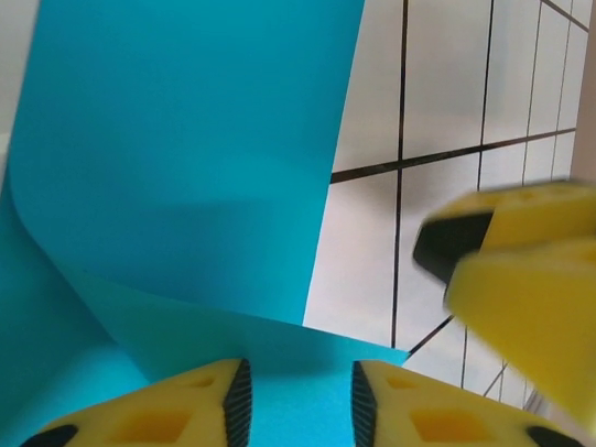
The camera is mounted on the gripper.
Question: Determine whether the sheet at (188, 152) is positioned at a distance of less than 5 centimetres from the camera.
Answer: nope

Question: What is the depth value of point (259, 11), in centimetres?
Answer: 11.8 centimetres

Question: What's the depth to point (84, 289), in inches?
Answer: 3.5 inches

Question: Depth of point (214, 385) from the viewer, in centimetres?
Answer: 7.8 centimetres

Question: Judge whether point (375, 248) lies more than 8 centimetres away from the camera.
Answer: yep

